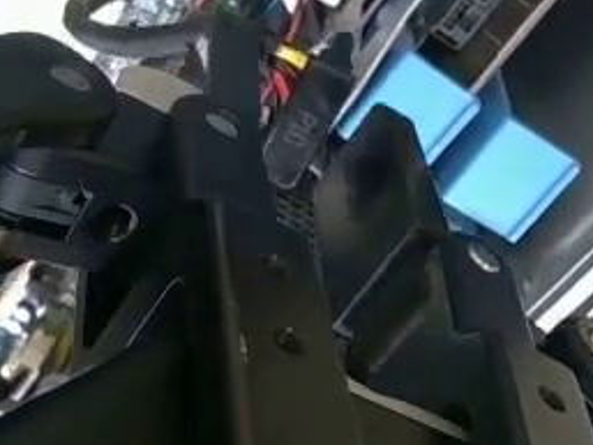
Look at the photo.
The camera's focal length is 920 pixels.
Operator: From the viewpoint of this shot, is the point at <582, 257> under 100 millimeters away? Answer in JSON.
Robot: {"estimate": false}
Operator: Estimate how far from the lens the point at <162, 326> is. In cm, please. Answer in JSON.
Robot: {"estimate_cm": 9.4}
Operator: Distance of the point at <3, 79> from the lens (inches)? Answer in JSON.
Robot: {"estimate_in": 3.9}
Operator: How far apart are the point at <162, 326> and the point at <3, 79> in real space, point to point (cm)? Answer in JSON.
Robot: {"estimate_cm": 3.3}
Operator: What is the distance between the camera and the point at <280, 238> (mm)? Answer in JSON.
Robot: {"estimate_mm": 98}
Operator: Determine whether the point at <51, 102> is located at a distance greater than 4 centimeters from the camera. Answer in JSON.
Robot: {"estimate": true}
